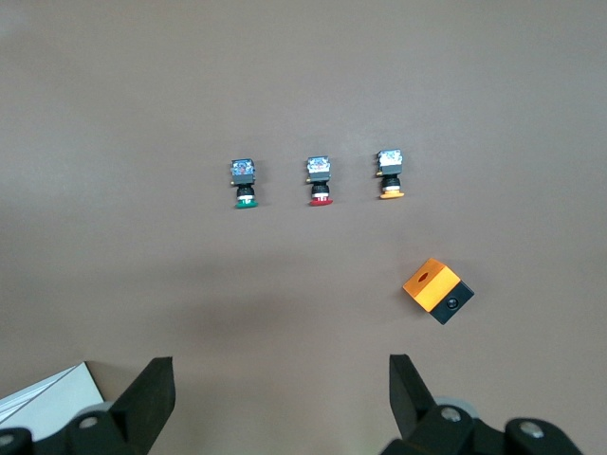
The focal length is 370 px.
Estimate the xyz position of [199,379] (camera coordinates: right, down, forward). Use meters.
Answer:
(-0.193, 0.275, 0.665)

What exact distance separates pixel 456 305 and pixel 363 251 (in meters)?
0.171

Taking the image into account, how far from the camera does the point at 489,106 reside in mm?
609

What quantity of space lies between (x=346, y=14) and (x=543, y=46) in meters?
0.328

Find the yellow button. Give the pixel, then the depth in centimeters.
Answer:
[390, 173], 59.8 centimeters

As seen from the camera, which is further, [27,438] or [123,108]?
[123,108]

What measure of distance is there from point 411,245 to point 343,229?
120 millimetres

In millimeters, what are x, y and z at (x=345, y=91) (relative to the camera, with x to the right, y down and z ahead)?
(67, -229, 610)

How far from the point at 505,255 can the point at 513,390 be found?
0.251 metres

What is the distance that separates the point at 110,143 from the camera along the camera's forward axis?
0.623m

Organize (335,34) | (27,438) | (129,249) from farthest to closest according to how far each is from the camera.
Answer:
(129,249), (335,34), (27,438)

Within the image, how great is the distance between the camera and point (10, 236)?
64.0 cm

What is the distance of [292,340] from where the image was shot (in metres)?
0.657

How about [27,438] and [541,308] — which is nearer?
[27,438]

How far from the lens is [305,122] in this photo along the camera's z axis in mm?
616

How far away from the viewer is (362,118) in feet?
2.016

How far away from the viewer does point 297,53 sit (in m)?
0.603

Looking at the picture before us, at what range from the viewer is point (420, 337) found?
0.654 meters
